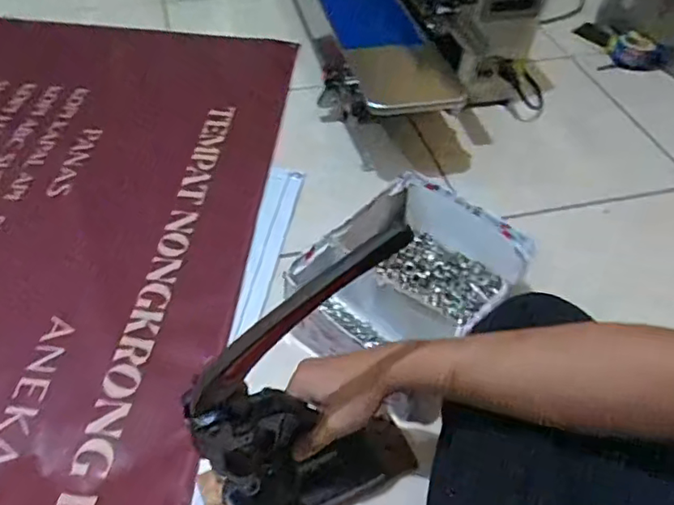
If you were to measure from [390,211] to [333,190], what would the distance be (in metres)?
0.17

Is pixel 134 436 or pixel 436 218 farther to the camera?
pixel 436 218

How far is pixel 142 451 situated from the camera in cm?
62.6

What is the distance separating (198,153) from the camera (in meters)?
0.97

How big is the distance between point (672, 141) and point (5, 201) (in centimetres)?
113.8

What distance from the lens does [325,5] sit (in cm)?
113.4

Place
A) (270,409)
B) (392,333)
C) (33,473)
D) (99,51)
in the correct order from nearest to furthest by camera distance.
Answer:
(270,409) → (33,473) → (392,333) → (99,51)

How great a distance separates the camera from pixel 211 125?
1020mm

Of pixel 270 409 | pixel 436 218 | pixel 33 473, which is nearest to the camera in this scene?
pixel 270 409

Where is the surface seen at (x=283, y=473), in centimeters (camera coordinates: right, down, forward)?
(-5.4, 22.3, 57.7)

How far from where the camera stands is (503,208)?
93.8 centimetres

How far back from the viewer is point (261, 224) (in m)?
0.90

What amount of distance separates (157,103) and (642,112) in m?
0.91

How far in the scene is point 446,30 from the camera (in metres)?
0.95

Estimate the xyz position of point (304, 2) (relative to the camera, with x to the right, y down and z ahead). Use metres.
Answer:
(-0.072, -0.538, 1.229)

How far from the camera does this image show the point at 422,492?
63.3cm

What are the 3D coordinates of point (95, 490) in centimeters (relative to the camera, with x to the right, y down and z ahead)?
(-25.5, 25.1, 58.8)

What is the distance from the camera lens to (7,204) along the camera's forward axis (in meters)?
0.86

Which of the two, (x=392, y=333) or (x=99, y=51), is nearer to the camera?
(x=392, y=333)

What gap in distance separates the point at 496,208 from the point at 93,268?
62.5 centimetres

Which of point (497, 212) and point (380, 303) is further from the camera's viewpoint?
point (497, 212)

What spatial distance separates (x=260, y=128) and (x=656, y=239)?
0.69 m

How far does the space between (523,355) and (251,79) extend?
2.723ft
